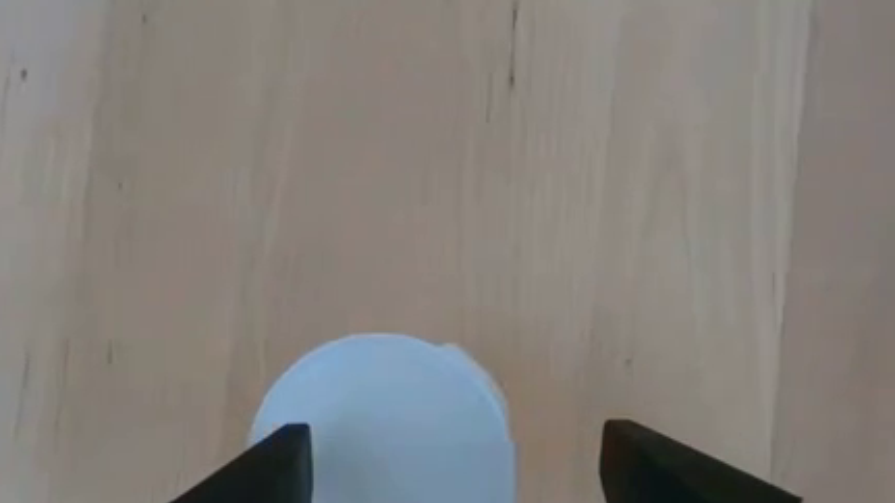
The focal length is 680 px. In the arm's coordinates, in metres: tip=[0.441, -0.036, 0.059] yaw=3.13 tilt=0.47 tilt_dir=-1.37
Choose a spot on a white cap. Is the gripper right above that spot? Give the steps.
White cap: at (401, 406)
Where the gripper would land: (470, 459)
Gap right in the picture: about -0.011 m
Gap up in the picture: about 0.009 m
Picture right, in the arm's axes = (cos(yaw), sin(yaw)) = (cos(3.13), sin(3.13)) = (-1.000, 0.012)
Picture up, in the arm's axes = (-sin(yaw), cos(yaw)) = (-0.012, -1.000)
Move = gap right * picture right + gap up * picture up = -0.011 * (-1.000, 0.012) + 0.009 * (-0.012, -1.000) = (0.011, -0.009) m
Target = tip + move = (0.441, -0.036) + (0.011, -0.009) = (0.452, -0.045) m
Distance to move = sqrt(0.011^2 + (-0.009)^2) = 0.014 m
Lined up (within 0.02 m)? 0.014 < 0.02, so yes
